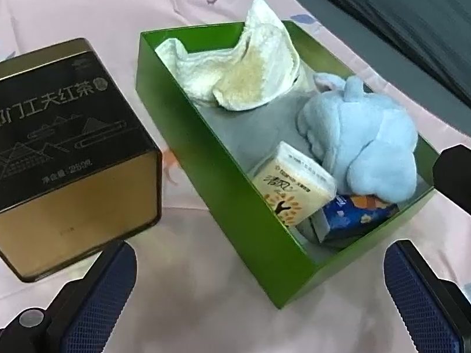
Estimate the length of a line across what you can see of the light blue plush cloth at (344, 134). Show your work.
Actual span ~ 10.0 cm
Edge pixels: (297, 124), (415, 149)
Span in the image = sqrt((415 - 297)**2 + (149 - 124)**2) = 121 px
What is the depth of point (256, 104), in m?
0.347
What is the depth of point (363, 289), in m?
0.273
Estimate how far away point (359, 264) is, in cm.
28.7
